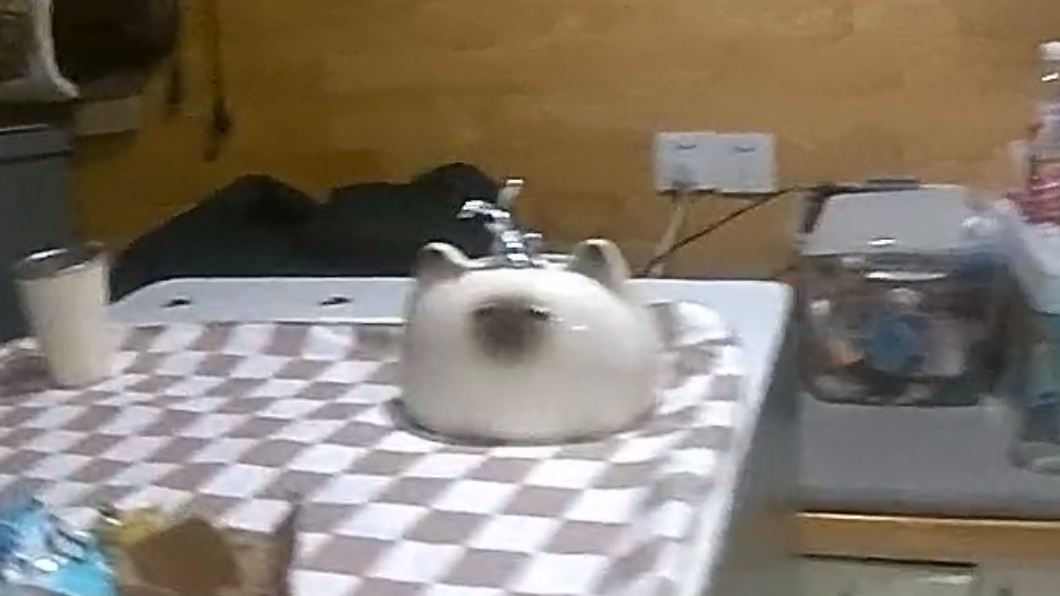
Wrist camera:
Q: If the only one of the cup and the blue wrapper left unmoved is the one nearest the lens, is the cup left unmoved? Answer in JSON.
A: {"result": "no"}
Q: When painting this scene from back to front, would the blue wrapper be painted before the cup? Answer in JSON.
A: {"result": "no"}
